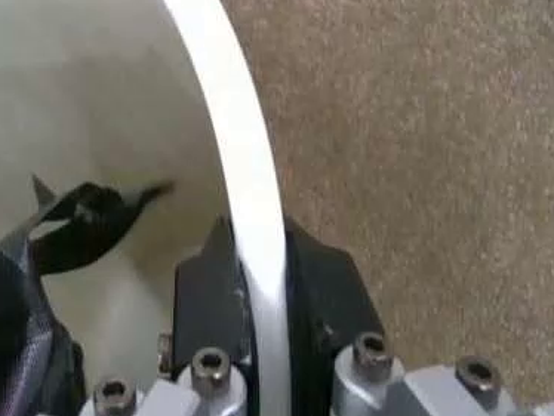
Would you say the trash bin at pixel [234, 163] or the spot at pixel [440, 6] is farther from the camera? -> the spot at pixel [440, 6]
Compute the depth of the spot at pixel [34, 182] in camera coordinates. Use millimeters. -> 207 mm
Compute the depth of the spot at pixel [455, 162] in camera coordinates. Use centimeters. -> 33 cm
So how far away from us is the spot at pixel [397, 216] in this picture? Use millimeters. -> 332 mm
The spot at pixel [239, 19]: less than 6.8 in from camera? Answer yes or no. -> no
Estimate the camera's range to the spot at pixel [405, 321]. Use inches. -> 13 in
